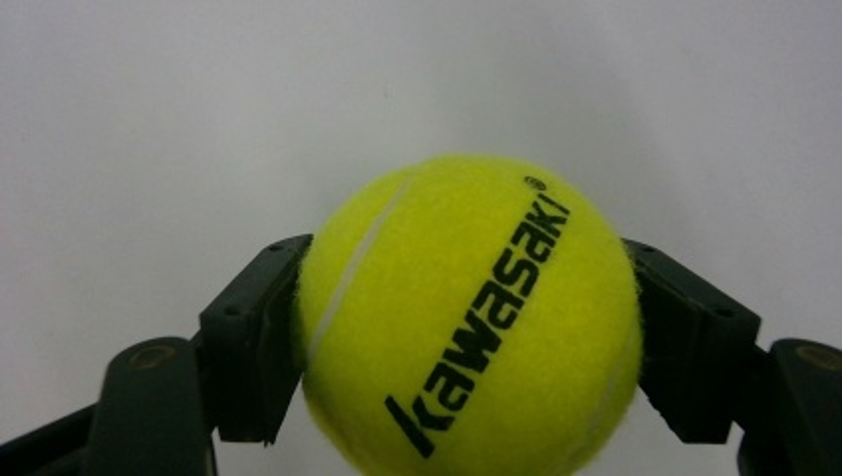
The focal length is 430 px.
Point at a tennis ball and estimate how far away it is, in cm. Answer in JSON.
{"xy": [469, 326], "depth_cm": 6.3}
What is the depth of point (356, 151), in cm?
14.2
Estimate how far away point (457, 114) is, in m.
0.14
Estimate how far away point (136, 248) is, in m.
0.14
